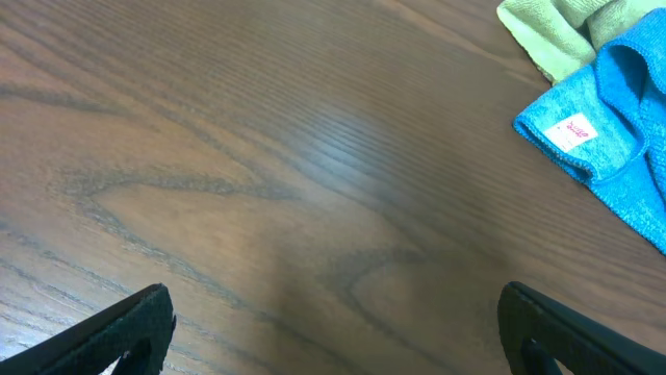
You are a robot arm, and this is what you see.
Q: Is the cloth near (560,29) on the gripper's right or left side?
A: right
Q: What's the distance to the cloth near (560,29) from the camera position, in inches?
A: 11.0 inches
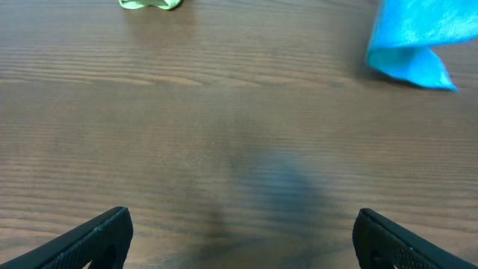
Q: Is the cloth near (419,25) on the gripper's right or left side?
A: right
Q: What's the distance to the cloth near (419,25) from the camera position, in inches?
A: 9.7 inches
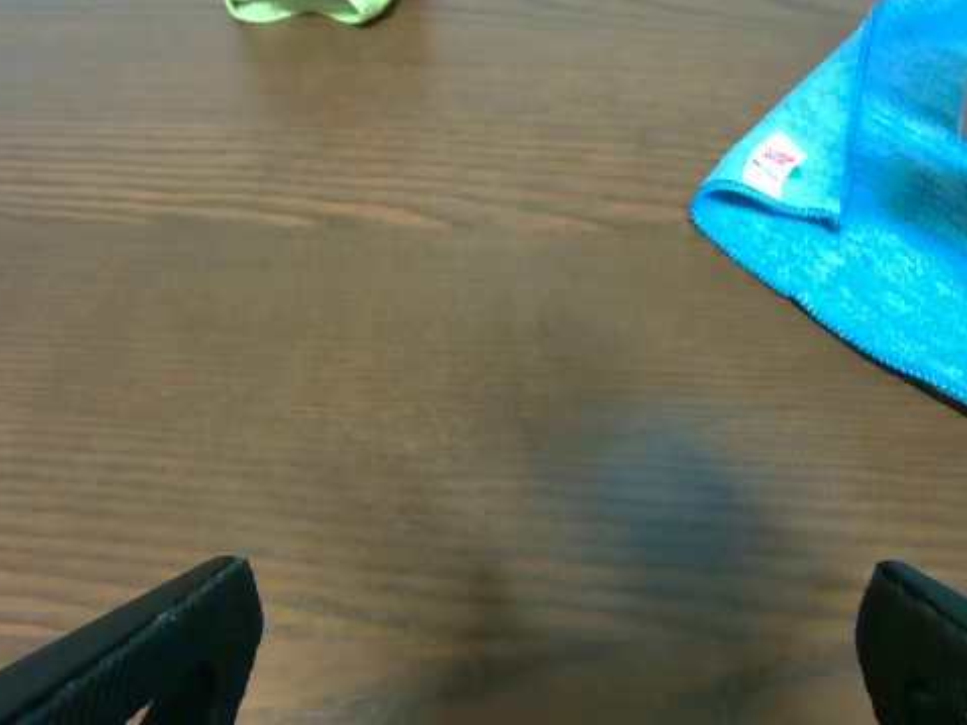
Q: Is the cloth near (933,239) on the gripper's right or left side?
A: right
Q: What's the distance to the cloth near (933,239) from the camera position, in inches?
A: 11.6 inches
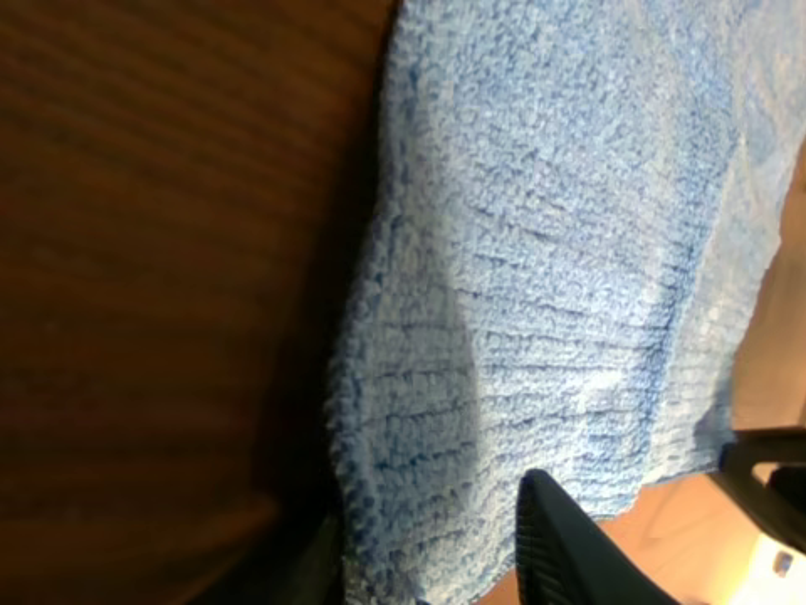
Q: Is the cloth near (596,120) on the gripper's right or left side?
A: right
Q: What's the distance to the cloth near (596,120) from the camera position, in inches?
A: 5.1 inches
